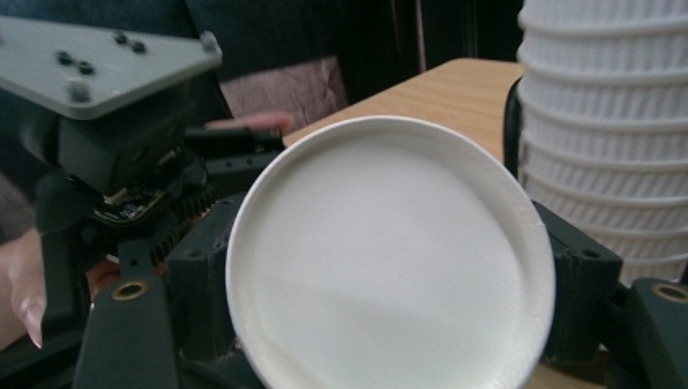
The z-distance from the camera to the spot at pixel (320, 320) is 2.7 in.
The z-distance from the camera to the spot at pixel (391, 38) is 55.7 in.
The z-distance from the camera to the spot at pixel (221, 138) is 8.4 in.
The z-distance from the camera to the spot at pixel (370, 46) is 54.2 in.
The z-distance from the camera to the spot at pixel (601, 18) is 4.0 in.
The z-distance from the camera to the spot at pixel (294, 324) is 2.7 in.
